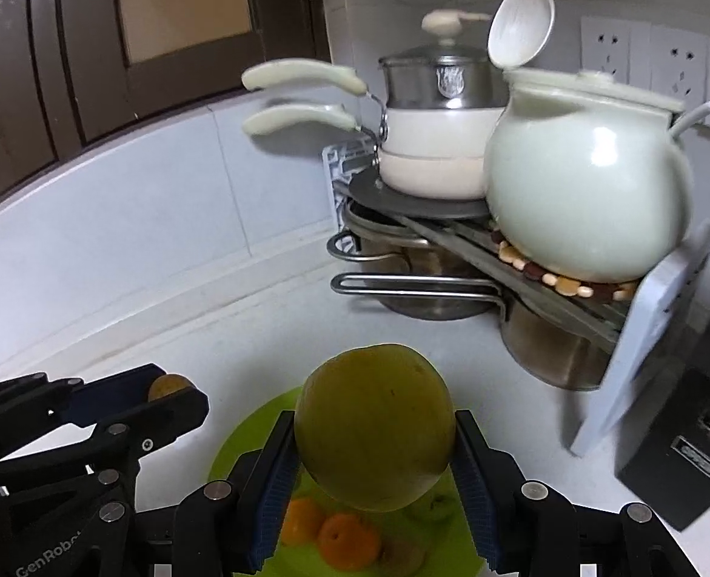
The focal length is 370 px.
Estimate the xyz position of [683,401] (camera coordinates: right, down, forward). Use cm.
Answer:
(20.5, 6.6, 15.8)

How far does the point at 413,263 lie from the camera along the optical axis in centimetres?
36.3

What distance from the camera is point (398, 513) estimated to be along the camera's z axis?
0.227 meters

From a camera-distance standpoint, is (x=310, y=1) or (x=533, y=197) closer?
(x=533, y=197)

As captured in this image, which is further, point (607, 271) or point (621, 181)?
point (607, 271)

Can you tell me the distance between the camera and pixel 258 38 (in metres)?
0.414

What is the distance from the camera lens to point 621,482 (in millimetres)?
208

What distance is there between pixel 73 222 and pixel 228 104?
0.236 metres

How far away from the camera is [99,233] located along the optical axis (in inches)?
14.83

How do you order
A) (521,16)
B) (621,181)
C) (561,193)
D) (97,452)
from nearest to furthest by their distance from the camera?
1. (97,452)
2. (621,181)
3. (561,193)
4. (521,16)

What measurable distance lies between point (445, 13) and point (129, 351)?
0.541 m

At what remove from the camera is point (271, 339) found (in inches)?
16.44

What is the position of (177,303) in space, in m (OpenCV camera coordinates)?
(-0.234, 0.016, 0.452)

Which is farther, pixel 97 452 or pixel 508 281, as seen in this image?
pixel 508 281

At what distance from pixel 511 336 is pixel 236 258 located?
1.162 feet

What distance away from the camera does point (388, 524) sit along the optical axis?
22.1cm

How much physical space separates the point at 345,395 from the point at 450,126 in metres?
0.284

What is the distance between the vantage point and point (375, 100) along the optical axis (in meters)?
0.359

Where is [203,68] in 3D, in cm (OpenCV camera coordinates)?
(-20.2, -29.3, 40.2)

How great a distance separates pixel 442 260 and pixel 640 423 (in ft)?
0.814

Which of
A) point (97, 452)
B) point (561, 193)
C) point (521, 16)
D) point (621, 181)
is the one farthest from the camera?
point (521, 16)

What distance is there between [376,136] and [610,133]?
27.5 cm

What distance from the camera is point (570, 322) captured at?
0.202 m
